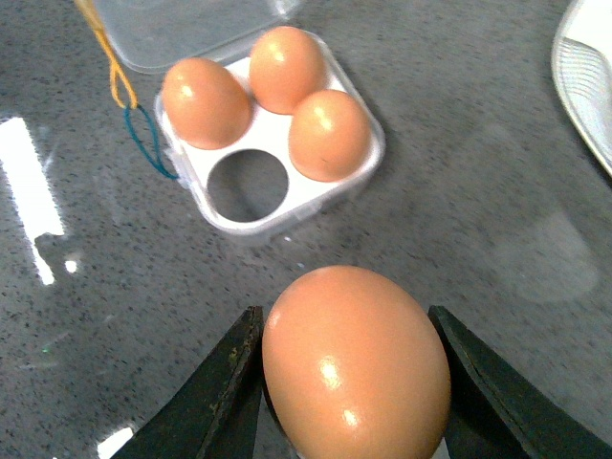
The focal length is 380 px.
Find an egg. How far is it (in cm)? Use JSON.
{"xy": [357, 367], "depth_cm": 7.2}
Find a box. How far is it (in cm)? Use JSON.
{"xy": [316, 197], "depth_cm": 18.8}
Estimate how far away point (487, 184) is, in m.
0.227
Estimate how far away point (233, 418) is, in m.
0.074
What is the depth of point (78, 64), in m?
0.256
